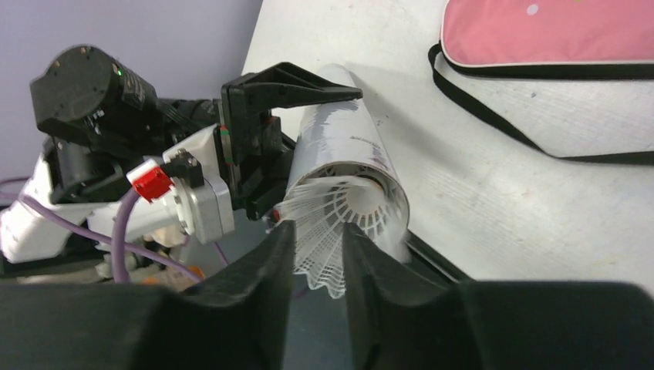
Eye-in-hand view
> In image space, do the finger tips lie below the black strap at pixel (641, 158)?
Yes.
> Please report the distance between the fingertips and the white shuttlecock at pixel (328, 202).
1.7 in in a straight line.
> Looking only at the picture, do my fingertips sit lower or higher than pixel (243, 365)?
The fingertips are higher in the picture.
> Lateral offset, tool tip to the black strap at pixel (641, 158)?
Approximately 11.8 in right.
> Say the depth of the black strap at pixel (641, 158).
The camera is 12.2 in from the black strap at pixel (641, 158).
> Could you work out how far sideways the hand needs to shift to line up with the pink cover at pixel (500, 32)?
It comes to 7.9 in right.
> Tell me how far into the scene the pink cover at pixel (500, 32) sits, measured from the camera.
14.5 in, roughly.
